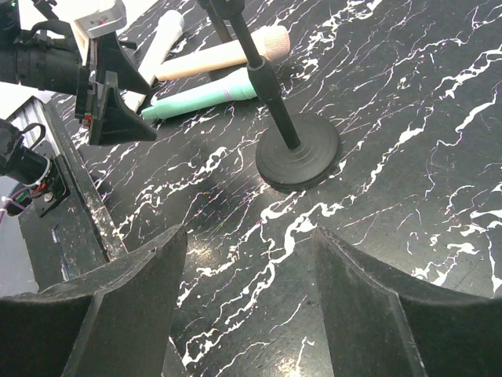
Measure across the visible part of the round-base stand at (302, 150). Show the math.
True size: about 10.5 cm
Opposite edges: (260, 173), (337, 132)
Apparent size = sqrt((337 - 260)^2 + (173 - 132)^2) = 87 px
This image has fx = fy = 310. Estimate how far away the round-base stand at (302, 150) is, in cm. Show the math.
Depth = focal length * true size / apparent size = 310 * 10.5 / 87 = 37.4 cm
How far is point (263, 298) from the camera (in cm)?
32.9
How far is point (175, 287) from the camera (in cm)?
12.7
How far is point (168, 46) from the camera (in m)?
0.60
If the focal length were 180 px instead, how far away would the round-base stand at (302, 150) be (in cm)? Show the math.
Depth = focal length * true size / apparent size = 180 * 10.5 / 87 = 21.7 cm
